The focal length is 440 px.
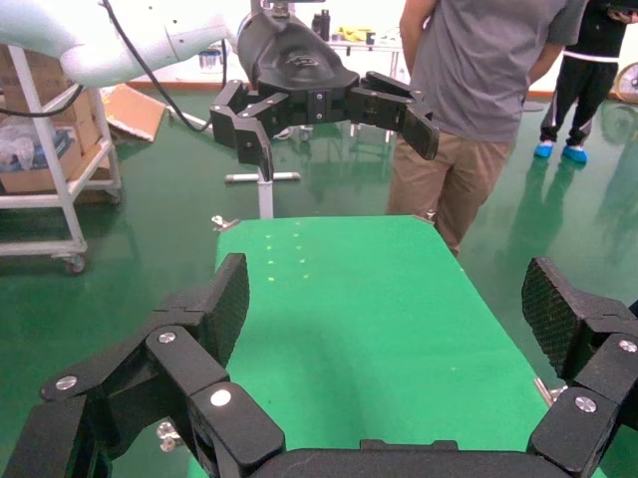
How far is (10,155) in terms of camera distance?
1.63m

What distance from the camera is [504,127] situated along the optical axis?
1.11m

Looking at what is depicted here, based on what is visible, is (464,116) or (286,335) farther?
(464,116)

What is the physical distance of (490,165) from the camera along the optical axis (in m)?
1.20

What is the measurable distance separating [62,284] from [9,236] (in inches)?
16.16

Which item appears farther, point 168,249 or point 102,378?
point 168,249

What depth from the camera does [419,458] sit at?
0.07 metres

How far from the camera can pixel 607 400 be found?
3.00 inches

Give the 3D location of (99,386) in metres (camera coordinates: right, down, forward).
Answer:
(-0.044, 0.030, 0.091)

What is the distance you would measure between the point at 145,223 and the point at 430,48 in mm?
1557

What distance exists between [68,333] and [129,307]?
0.20 metres

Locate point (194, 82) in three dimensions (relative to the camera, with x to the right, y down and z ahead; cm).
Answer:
(-102.5, -131.5, 376.1)

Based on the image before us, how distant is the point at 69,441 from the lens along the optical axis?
3.01 inches

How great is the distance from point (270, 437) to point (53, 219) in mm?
2288

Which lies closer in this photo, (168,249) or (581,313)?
(581,313)

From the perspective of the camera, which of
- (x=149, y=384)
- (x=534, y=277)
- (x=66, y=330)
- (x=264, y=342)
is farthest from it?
(x=66, y=330)

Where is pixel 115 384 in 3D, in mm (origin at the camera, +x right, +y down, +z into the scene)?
(-43, 31, 95)

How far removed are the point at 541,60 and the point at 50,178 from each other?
1.71 metres

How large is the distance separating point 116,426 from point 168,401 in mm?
11

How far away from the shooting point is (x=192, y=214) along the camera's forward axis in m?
2.17

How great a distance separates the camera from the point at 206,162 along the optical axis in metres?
2.67

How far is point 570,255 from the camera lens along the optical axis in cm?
196.6

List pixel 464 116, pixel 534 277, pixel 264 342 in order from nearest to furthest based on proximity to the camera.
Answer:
pixel 534 277 < pixel 264 342 < pixel 464 116
